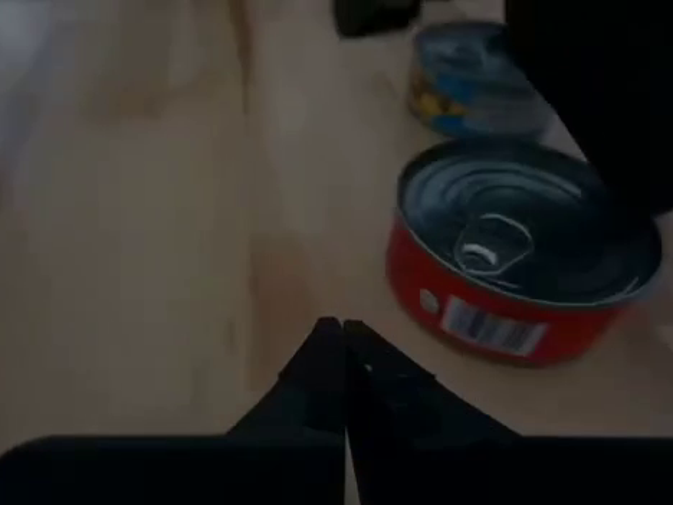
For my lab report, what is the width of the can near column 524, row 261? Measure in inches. 2.8
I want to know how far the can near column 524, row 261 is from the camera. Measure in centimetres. 13.7
